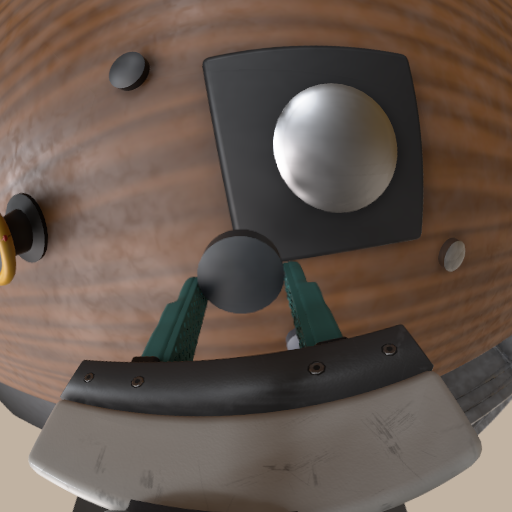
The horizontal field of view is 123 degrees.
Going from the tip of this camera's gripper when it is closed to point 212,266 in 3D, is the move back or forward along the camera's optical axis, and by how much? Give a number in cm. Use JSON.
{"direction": "back", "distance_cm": 1.9}

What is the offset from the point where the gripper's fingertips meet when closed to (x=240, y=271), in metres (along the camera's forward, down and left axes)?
(-0.018, -0.009, 0.001)

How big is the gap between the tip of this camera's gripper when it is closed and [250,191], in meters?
0.099

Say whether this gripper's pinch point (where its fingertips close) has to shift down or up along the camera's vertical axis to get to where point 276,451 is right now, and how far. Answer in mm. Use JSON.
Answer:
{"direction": "down", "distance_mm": 21}

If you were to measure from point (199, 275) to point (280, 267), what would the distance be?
0.156 ft

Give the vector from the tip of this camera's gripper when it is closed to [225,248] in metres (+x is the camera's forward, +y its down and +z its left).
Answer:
(-0.022, -0.021, 0.009)

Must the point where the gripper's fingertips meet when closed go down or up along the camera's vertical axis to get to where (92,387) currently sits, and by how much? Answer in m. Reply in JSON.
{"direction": "down", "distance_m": 0.024}

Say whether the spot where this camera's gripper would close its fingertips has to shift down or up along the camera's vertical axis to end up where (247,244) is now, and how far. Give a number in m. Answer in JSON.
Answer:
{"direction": "up", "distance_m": 0.024}

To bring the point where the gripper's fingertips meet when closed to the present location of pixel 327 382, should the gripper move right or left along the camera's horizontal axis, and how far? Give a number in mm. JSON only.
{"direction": "right", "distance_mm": 25}

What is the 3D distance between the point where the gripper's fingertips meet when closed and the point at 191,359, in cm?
6.2

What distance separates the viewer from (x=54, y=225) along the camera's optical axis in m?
0.243

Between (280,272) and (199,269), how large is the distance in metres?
0.047

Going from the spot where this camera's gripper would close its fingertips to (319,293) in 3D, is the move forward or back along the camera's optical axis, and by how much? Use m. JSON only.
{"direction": "back", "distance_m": 0.044}

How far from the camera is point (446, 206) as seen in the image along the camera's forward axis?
0.799 ft

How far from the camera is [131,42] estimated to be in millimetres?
162

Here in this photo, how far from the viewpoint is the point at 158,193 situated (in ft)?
0.773

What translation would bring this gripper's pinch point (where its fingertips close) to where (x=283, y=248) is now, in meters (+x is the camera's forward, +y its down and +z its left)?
(0.085, -0.025, -0.035)

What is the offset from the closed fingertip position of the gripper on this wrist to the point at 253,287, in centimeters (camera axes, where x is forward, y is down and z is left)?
(-1.4, 0.1, -0.6)

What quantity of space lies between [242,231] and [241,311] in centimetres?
5.0

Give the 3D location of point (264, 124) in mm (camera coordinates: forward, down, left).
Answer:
(190, -117, -8)
